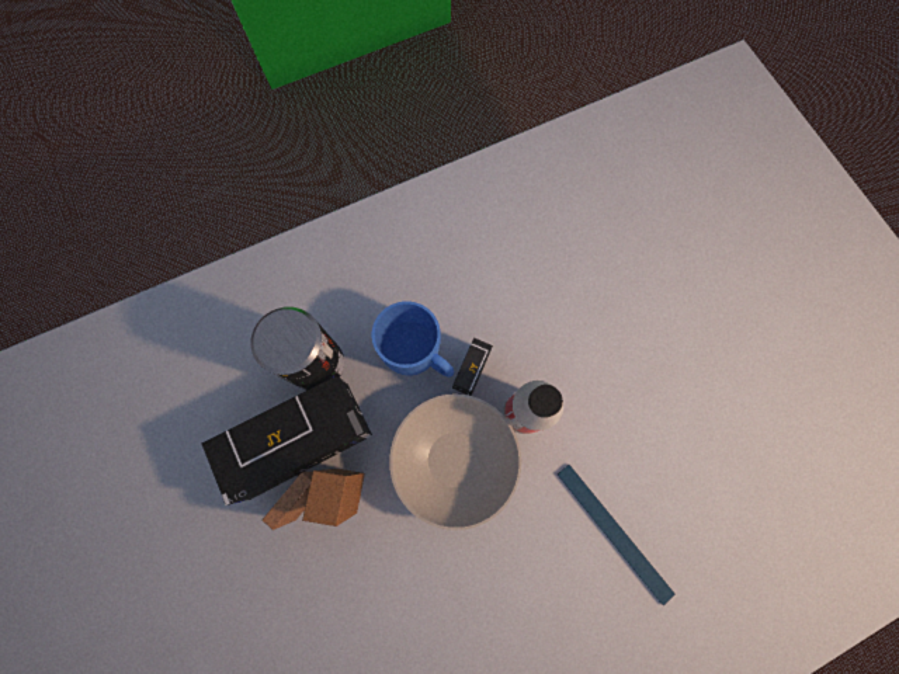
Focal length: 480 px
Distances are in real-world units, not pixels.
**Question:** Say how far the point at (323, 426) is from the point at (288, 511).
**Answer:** About 9 cm.

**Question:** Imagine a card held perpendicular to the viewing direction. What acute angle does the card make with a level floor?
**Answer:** About 14 degrees.

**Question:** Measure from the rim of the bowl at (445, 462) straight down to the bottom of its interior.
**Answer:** About 4 cm.

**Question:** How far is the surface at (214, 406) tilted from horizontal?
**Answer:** About 0 degrees.

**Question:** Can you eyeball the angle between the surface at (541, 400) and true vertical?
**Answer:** About 90 degrees.

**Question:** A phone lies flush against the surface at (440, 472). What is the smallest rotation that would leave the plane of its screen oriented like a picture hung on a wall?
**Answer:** About 89 degrees.

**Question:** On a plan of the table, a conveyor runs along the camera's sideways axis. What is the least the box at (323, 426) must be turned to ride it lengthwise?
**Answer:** About 28 degrees.

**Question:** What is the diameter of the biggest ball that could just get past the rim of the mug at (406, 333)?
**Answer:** About 7 cm.

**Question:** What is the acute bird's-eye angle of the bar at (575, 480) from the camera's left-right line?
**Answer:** About 52 degrees.

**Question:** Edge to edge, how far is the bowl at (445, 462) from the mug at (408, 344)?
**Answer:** About 2 cm.

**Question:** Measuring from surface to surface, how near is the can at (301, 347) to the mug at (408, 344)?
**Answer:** About 4 cm.

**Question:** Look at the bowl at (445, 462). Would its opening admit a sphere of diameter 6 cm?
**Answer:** Yes.

